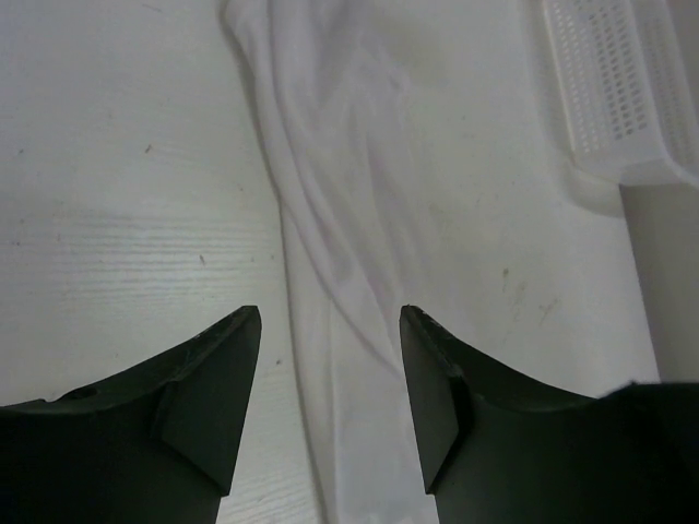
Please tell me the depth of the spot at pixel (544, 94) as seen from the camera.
55.2 centimeters
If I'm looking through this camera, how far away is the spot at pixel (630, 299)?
61.5 centimeters
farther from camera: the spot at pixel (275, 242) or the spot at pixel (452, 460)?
the spot at pixel (275, 242)
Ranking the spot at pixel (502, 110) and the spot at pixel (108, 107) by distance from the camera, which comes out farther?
the spot at pixel (502, 110)
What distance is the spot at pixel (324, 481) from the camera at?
25.4 centimeters
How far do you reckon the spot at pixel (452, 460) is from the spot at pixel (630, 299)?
66.8 centimeters
